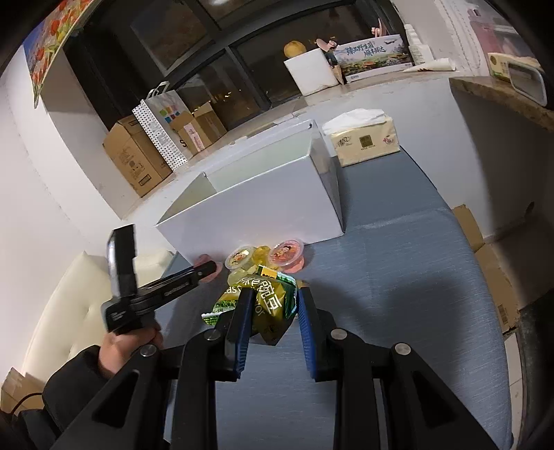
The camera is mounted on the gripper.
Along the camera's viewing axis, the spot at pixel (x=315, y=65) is 61.6 cm out.
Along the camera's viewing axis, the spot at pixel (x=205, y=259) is 33.9 cm out.
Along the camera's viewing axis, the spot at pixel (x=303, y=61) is 61.4 cm out.
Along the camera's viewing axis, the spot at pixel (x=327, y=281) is 23.5 cm out.
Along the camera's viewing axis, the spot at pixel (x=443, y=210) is 20.8 cm out.
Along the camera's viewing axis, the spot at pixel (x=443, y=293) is 14.9 cm out.
